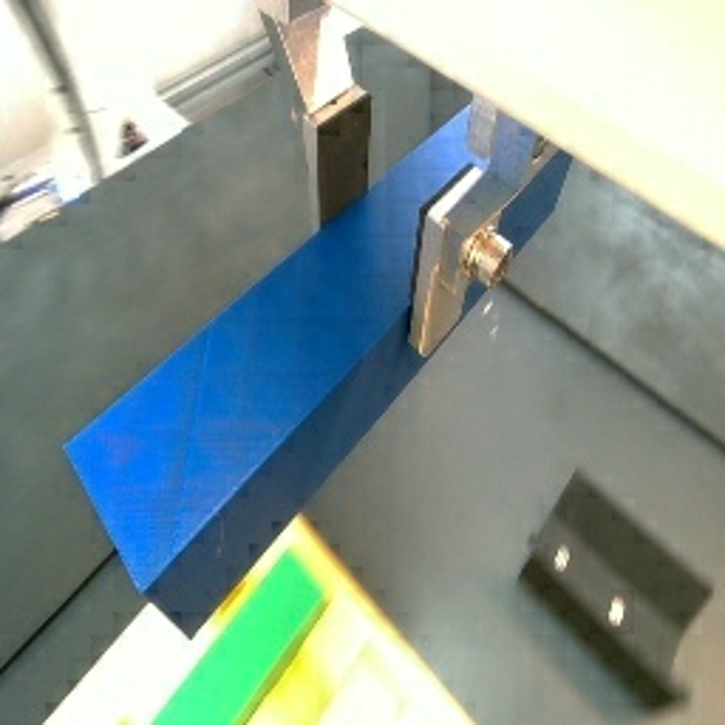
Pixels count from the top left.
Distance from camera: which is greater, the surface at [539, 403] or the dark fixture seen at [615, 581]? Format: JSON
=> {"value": "surface at [539, 403]"}
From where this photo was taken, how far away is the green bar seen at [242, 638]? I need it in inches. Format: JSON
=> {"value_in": 11.4}
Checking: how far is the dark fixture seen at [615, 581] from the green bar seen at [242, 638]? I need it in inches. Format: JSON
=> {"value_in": 12.5}
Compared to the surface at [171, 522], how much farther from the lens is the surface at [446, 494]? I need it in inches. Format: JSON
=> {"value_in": 12.5}
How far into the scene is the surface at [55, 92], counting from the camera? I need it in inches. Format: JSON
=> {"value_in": 17.0}
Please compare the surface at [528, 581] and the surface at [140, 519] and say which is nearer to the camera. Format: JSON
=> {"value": "surface at [140, 519]"}
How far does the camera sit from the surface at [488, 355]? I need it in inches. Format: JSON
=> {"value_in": 20.0}
